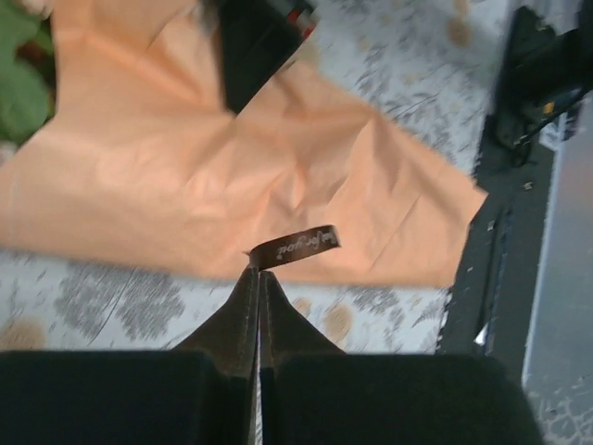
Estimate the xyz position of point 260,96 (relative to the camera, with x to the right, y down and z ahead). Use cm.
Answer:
(-3.0, -10.3, 32.7)

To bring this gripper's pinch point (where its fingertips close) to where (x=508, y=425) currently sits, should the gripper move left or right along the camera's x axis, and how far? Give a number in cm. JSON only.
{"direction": "right", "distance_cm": 2.9}

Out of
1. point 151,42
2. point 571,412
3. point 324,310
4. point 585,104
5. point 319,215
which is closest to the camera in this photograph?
point 151,42

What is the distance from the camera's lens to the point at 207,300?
313 millimetres

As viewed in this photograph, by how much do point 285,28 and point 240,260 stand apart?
0.569 feet

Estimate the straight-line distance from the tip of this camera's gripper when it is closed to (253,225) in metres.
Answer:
0.164

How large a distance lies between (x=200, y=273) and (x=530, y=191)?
409 millimetres

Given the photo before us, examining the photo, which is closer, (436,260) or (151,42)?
(151,42)

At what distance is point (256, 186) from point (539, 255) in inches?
14.60

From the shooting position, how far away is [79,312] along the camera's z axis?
272mm

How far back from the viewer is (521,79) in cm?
49.0

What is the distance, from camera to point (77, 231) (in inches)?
10.10

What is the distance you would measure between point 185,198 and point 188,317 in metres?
0.096

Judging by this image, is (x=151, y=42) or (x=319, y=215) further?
(x=319, y=215)

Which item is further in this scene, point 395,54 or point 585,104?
point 585,104

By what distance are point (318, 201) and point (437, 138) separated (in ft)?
0.641

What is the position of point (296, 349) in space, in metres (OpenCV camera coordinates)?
(0.000, 0.025, 0.078)

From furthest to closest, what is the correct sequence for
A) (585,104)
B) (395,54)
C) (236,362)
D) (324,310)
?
(585,104) > (395,54) > (324,310) > (236,362)

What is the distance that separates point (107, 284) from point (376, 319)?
0.239 m

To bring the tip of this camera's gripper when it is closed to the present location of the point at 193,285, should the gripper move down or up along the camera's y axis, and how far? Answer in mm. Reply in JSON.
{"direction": "down", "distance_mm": 29}

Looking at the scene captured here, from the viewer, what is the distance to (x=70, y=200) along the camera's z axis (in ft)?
0.810

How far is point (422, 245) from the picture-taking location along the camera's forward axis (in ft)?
1.224

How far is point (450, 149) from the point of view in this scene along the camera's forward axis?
1.481 ft

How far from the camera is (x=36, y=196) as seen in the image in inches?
9.38

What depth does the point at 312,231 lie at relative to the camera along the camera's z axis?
1.063ft

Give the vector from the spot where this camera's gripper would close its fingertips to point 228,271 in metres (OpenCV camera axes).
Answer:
(-0.040, 0.018, 0.160)

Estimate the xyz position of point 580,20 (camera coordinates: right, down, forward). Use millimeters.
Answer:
(288, -205, 427)
